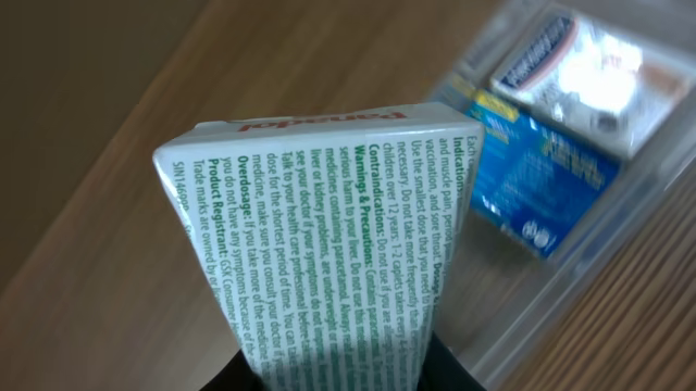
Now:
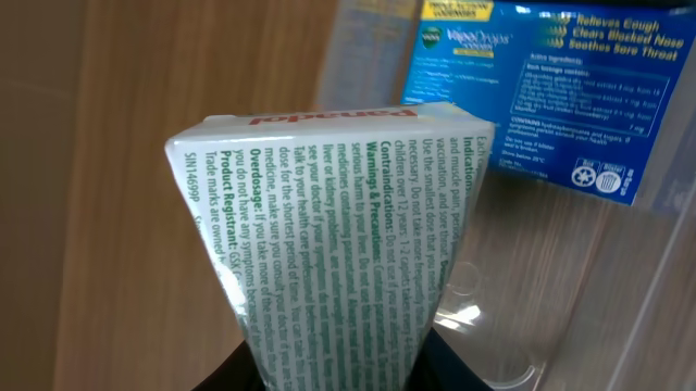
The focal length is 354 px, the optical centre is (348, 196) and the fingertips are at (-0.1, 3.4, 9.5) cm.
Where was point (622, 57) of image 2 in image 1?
[574, 176]
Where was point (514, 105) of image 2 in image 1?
[508, 176]
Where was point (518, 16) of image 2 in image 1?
[530, 129]
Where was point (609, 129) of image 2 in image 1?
[552, 210]
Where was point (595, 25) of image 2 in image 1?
[566, 153]
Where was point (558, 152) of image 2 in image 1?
[521, 212]
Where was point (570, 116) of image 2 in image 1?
[535, 195]
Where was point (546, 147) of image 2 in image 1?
[515, 206]
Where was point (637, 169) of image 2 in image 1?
[558, 238]
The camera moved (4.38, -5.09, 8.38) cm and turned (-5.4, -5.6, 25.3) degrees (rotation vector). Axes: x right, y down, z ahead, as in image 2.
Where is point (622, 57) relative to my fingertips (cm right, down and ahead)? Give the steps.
In image 1: (574, 176)
Lens distortion: small
Corrected for the turn = (574, 176) rotated by (5.4, 5.6, -25.3) degrees = (590, 29)
Parallax in x = 590 - 622 = -32 px
Pixels from centre = 590 - 348 = 242 px
Depth = (focal length * move right - pixels from centre * move ahead) / parallax = (354 * 4.38 - 242 * 8.38) / (-32) = (1550.52 - 2027.96) / (-32) = -477.44 / (-32) = 14.9 cm
Right of the camera ~ 11.7 cm
Down from the camera ~ -6.0 cm
Offset = (right, down, depth) - fingertips = (11.7, -6.0, 14.9) - (-0.1, 3.4, 9.5) = (11.8, -9.4, 5.4) cm
Would the fingertips close on that exact spot? no
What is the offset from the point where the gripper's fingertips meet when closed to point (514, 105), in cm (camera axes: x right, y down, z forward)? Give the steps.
In image 1: (508, 176)
Lens distortion: small
Corrected for the turn = (508, 176) rotated by (5.4, 5.6, -25.3) degrees = (521, 62)
Parallax in y = 62 - 105 = -43 px
Pixels from centre = 62 - 196 = -134 px
Depth = (focal length * move down - pixels from centre * move ahead) / parallax = (354 * (-5.09) - (-134) * 8.38) / (-43) = (-1801.86 - (-1122.92)) / (-43) = -678.94 / (-43) = 15.8 cm
Right of the camera = (x - centre x) * depth / focal length = (514 - 348) * 15.8 / 354 = 7.4 cm
Down from the camera = (y - centre y) * depth / focal length = (105 - 196) * 15.8 / 354 = -4.1 cm
Offset = (right, down, depth) - fingertips = (7.4, -4.1, 15.8) - (-0.1, 3.4, 9.5) = (7.5, -7.5, 6.3) cm
Would the fingertips close on that exact spot? no
